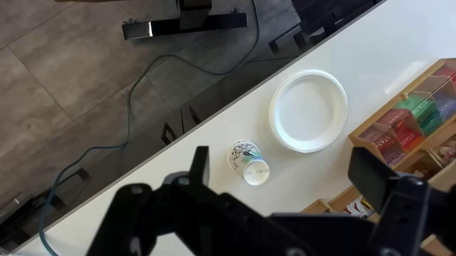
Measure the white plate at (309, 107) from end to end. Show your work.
Real size ≈ 22.2 cm
Edges: (296, 150), (321, 70)
Size in pixels = √((321 - 296)² + (150 - 70)²) = 84 px
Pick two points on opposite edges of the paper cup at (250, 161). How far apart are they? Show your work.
Real size ≈ 7.4 cm
Edges: (239, 174), (260, 152)
Size in pixels = √((260 - 239)² + (174 - 152)²) = 30 px
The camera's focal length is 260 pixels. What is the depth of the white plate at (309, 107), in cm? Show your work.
Depth = focal length · real size / size in pixels = 260 · 22.2 / 84 = 68.7 cm
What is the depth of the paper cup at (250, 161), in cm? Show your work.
Depth = focal length · real size / size in pixels = 260 · 7.4 / 30 = 64.1 cm
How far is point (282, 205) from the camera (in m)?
0.77
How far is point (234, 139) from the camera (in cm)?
69.7
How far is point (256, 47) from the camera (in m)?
1.55
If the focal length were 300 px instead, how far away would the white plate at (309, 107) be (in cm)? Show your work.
Depth = focal length · real size / size in pixels = 300 · 22.2 / 84 = 79.3 cm
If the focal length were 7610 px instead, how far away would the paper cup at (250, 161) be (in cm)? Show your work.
Depth = focal length · real size / size in pixels = 7610 · 7.4 / 30 = 1877.1 cm
